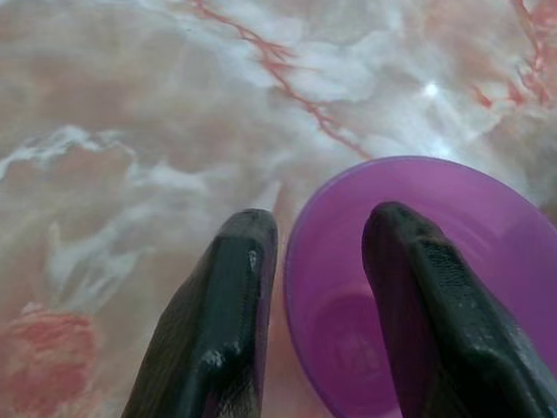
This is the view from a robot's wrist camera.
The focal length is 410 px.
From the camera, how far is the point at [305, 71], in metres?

0.252 m

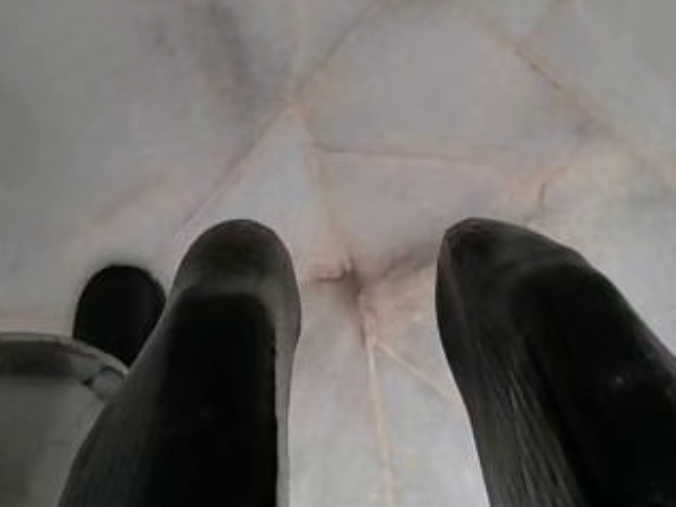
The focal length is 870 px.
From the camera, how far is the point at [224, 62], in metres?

0.658 m

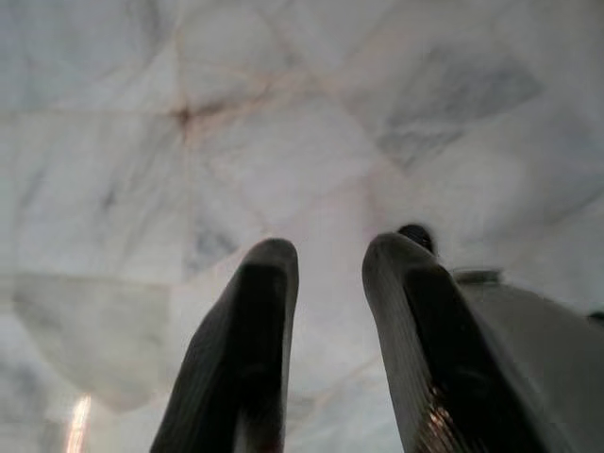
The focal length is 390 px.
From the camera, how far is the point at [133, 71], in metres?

0.791 m

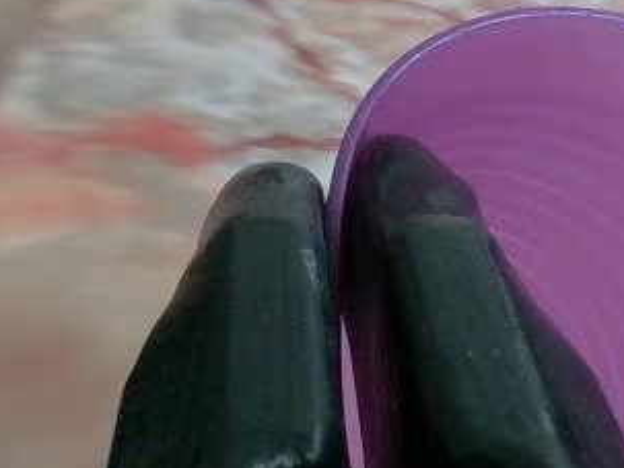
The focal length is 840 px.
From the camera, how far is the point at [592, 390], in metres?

0.067 m

